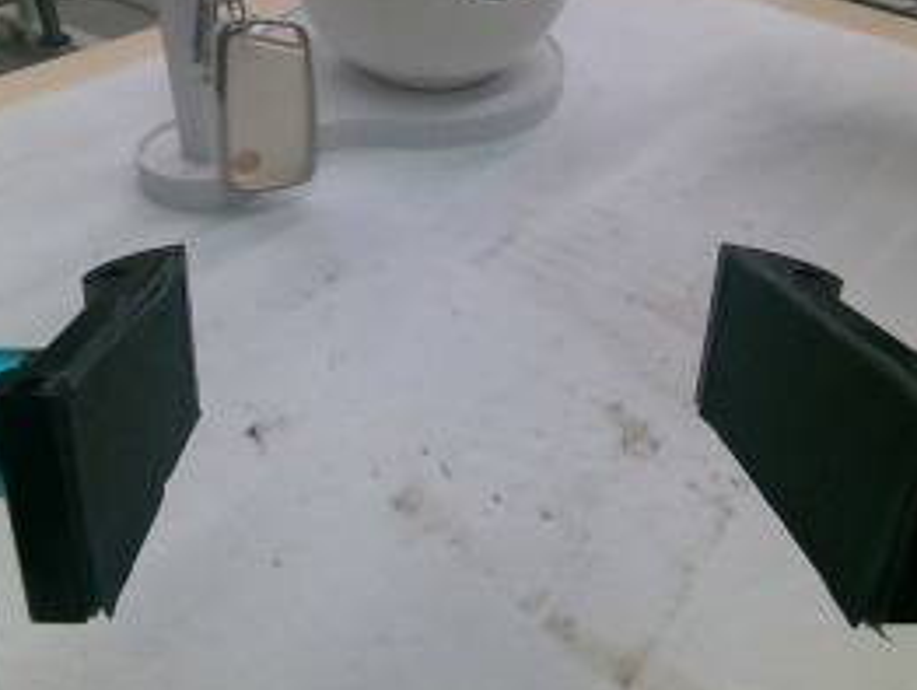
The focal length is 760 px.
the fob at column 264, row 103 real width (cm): 3
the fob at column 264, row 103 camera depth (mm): 289
